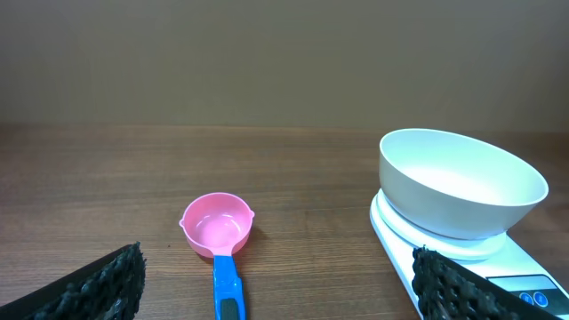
Where does the white bowl at (460, 187) sit, left or right, with respect to the gripper? -> Should be right.
How much more must the gripper move forward for its fingers to be level with the white bowl at (460, 187) in centimetres? Round it. -> 25 cm or so.
hmm, the scale at (492, 257)... left of my hand or right? -> Easy: right.
so is the pink scoop at (216, 221) left of the tool tip or what
Return a boolean. -> True
